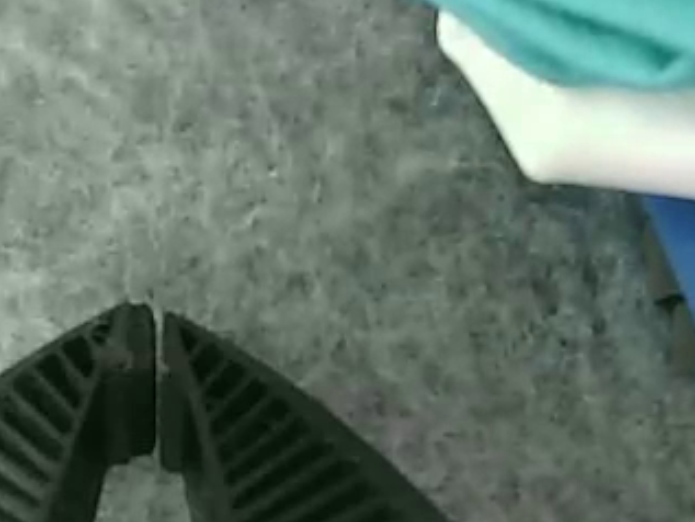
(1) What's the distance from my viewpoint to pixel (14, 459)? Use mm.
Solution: 97 mm
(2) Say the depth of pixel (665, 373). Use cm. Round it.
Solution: 14 cm
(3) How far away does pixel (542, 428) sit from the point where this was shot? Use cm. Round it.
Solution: 14 cm
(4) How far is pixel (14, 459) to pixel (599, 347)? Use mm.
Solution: 77 mm
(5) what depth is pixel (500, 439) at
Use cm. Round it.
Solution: 14 cm
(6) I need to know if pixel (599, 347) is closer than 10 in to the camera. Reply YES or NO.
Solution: YES
